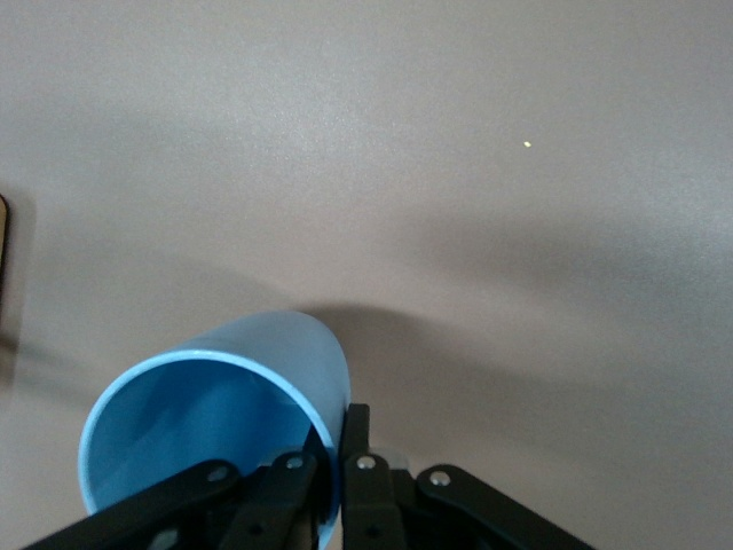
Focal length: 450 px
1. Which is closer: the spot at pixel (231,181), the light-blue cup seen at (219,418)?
The light-blue cup seen at (219,418)
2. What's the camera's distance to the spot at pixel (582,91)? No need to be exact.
204 mm
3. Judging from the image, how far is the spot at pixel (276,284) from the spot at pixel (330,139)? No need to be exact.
84 mm
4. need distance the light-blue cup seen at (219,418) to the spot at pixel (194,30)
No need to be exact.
194 mm
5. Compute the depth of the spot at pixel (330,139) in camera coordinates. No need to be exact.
228 mm
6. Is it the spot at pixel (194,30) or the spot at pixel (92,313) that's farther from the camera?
The spot at pixel (92,313)
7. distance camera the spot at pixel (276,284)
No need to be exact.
248 mm
